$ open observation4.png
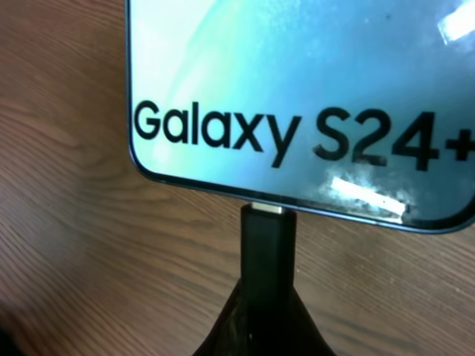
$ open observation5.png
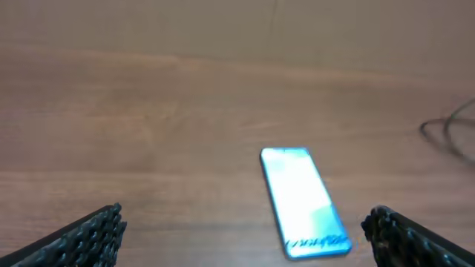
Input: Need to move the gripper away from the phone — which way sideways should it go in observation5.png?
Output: left
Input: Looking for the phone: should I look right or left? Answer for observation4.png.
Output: right
